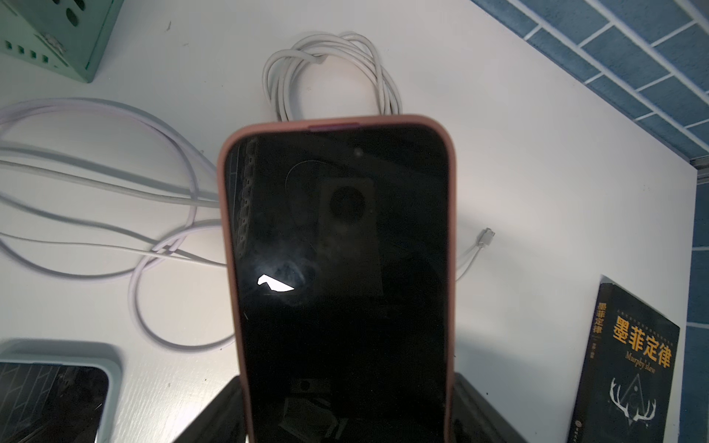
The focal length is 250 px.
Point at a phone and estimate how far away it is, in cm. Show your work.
Position in the image: (375, 289)
Endpoints: (230, 281), (454, 278)
Span in the image = sqrt((454 - 230)^2 + (281 - 278)^2) = 224 px
Physical span: about 6.8 cm
Depth = focal length * physical span / span in the image = 250 * 6.8 / 224 = 7.6 cm
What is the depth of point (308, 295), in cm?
7.6
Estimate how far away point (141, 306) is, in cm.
18.1
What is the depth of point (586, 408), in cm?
29.1
